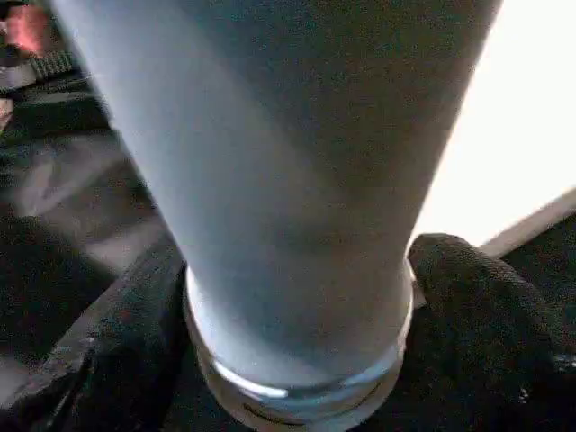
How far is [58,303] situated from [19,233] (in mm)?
52

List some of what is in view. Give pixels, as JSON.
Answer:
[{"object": "leg", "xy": [288, 180]}]

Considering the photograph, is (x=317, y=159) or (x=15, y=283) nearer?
(x=317, y=159)

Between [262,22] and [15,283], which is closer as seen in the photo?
[262,22]

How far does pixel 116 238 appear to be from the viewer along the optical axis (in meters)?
0.168

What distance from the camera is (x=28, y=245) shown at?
0.552 ft

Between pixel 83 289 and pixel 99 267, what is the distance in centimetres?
1.1

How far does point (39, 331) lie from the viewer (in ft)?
0.460

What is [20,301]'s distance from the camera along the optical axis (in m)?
0.150

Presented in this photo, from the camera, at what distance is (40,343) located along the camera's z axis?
137 millimetres

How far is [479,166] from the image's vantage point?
6.28 inches

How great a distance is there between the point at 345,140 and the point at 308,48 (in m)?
0.010

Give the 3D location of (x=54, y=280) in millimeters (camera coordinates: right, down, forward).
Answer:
(-103, 27, 156)

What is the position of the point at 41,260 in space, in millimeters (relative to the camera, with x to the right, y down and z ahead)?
(-113, 19, 162)

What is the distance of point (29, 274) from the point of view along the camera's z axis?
158 mm

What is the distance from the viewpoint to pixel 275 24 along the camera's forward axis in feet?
0.101

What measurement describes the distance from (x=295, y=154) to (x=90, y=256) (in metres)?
0.156
